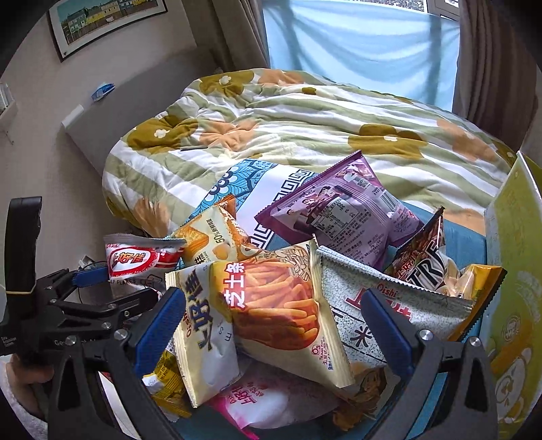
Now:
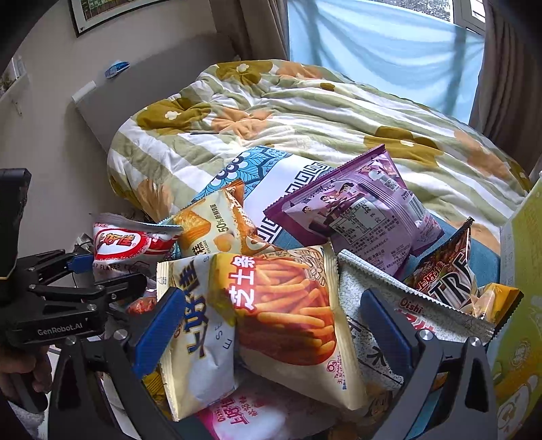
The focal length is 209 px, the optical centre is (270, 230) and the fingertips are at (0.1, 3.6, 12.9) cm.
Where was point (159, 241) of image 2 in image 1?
[167, 254]
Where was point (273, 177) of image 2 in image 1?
[261, 188]
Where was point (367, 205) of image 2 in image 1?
[341, 203]
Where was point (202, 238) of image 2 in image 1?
[202, 250]
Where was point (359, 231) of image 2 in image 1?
[337, 226]
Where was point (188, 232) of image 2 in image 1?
[189, 245]
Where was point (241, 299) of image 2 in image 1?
[234, 300]
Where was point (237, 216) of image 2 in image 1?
[231, 228]
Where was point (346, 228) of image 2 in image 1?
[326, 225]
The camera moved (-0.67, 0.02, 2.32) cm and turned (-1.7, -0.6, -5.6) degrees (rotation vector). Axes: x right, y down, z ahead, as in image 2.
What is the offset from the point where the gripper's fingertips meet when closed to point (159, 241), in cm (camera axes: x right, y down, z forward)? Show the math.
Match in image 1: (167, 254)
Lens distortion: too large to triangulate
Estimated depth ≈ 14.9 cm
Right of the camera ≈ -8.8 cm
Down from the camera ≈ 0.8 cm
Offset = (right, down, depth) - fingertips = (-8.8, 0.8, 14.9) - (0.1, 3.6, 12.9) = (-8.9, -2.8, 2.0) cm
Would the fingertips close on that exact spot? no
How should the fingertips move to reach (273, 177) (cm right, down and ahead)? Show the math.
Match in image 1: (261, 188)
Lens distortion: small
With the camera's turn undone = (261, 188) rotated by (1.7, 0.6, 5.6) degrees = (268, 181)
Shift in x = 268 - 273 = -5 px, too small to triangulate
Estimated depth ≈ 26.1 cm
Right of the camera ≈ 0.4 cm
Down from the camera ≈ -6.8 cm
Offset = (right, down, depth) - fingertips = (0.4, -6.8, 26.1) - (0.1, 3.6, 12.9) = (0.3, -10.4, 13.2) cm
Would the fingertips close on that exact spot? no
